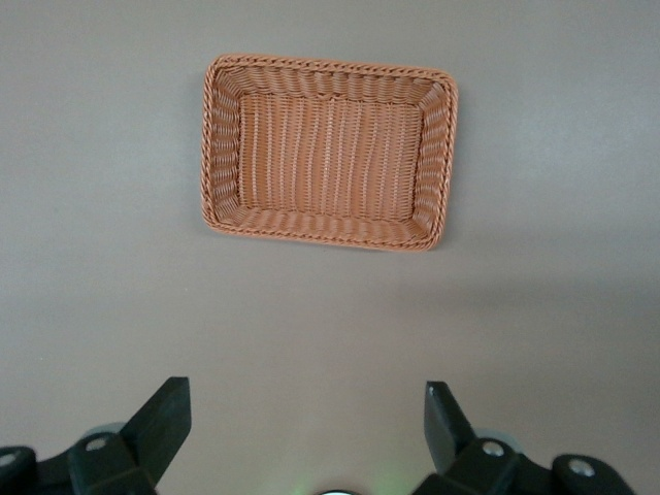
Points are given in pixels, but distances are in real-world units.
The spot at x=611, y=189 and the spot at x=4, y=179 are 0.948 meters apart.
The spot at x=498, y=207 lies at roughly 0.606 meters from the camera.
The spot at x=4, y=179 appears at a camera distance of 0.640 meters.
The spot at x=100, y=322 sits 0.672 meters from the camera.
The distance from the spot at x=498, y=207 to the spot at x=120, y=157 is 0.593 meters.
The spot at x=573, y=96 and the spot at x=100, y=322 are 0.825 meters apart.
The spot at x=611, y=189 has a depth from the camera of 0.593 meters.
